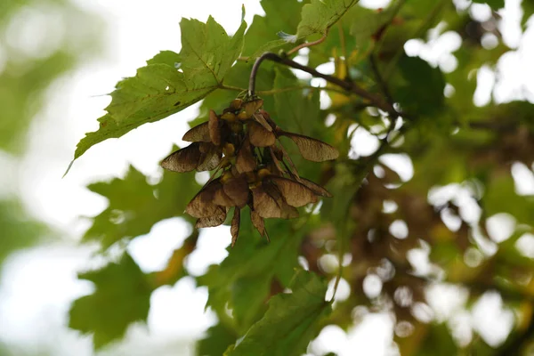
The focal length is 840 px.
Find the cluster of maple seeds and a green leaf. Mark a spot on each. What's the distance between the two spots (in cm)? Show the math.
Cluster of maple seeds: pixel (246, 168), depth ≈ 39.6 cm
Green leaf: pixel (170, 81), depth ≈ 41.3 cm
Gap in the image plane ≈ 5.7 cm
Depth gap = 41.3 − 39.6 = 1.7 cm
Straight-line distance = √(gap in the image plane² + depth gap²) = √(5.7² + 1.7²) = 5.9 cm
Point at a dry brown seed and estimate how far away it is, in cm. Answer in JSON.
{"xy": [312, 148], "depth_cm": 41.7}
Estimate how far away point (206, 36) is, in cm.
41.0
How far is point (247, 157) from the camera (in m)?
0.399
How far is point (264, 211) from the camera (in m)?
0.403
